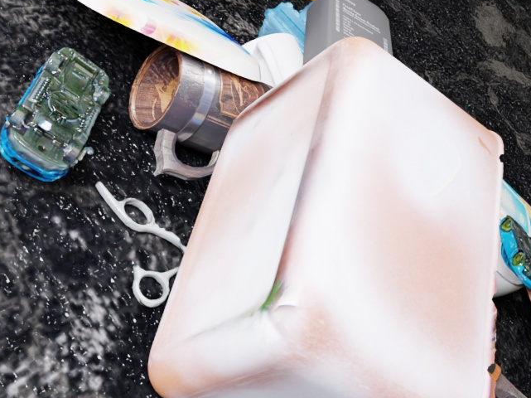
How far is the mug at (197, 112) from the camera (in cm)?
64.2
